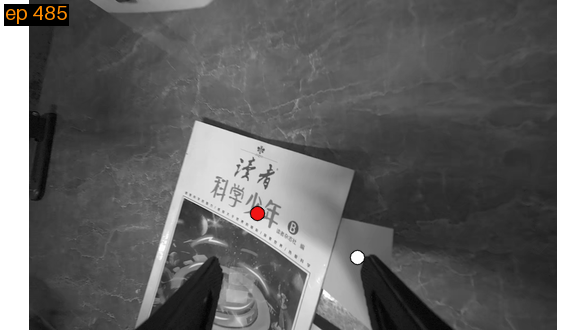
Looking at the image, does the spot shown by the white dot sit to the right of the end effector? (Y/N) Y
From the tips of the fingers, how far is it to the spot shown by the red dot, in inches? 3.8 inches
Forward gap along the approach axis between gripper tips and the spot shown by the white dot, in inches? 1.6 inches
